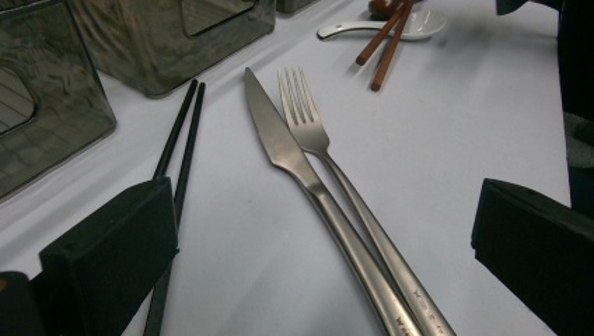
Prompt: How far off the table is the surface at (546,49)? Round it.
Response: About 0.00 metres.

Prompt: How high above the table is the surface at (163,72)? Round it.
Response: About 0.02 metres.

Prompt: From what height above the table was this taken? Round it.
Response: About 0.14 metres.

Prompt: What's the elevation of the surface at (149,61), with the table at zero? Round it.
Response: About 0.03 metres.

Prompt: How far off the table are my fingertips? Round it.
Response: About 0.05 metres.

